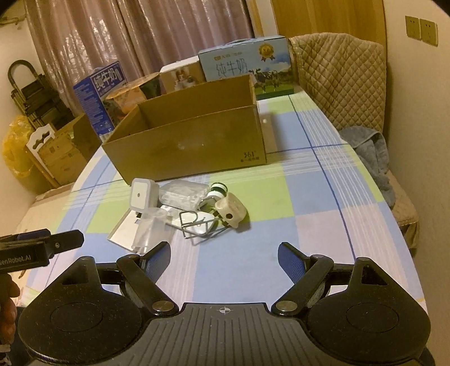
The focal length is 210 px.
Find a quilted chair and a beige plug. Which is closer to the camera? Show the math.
Quilted chair: pixel (340, 82), depth ~ 63.1 cm
Beige plug: pixel (230, 211), depth ~ 29.5 cm
Depths: 29.5 < 63.1
Answer: beige plug
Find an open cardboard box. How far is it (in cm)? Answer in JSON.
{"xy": [191, 149], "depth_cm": 39.2}
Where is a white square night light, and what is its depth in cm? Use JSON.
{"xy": [142, 197], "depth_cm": 37.6}
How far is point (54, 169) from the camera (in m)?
1.144
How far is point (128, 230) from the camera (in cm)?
37.9
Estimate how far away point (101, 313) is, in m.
0.047
